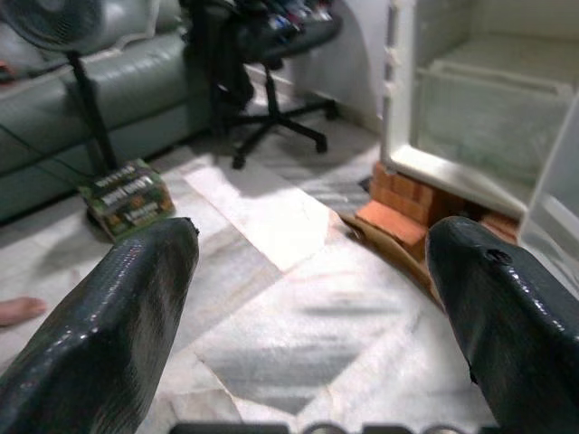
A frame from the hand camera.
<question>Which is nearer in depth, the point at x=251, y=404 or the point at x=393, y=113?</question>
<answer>Between the point at x=251, y=404 and the point at x=393, y=113, the lens is nearest to the point at x=251, y=404.</answer>
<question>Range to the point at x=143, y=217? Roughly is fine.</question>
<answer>The camera's distance to the point at x=143, y=217 comes out to 126 cm.</answer>
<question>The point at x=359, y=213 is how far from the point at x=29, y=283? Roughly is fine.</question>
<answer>The vector from the point at x=29, y=283 to the point at x=359, y=213 has a length of 107 cm.</answer>
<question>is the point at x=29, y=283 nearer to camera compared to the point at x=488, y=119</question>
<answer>No</answer>
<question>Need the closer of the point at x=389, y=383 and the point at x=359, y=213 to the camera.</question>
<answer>When the point at x=389, y=383 and the point at x=359, y=213 are compared by distance to the camera, the closer is the point at x=389, y=383.</answer>
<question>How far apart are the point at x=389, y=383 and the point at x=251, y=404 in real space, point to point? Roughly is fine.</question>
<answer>The vector from the point at x=389, y=383 to the point at x=251, y=404 has a length of 31 cm.</answer>
